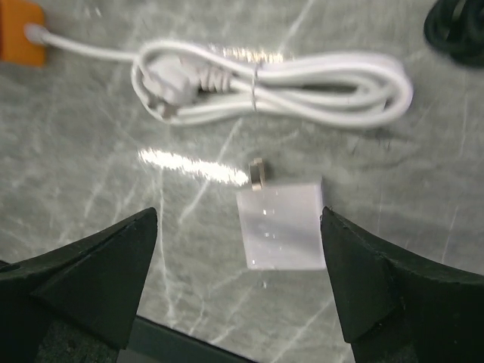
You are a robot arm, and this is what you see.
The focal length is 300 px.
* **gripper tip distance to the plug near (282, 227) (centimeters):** 5.9
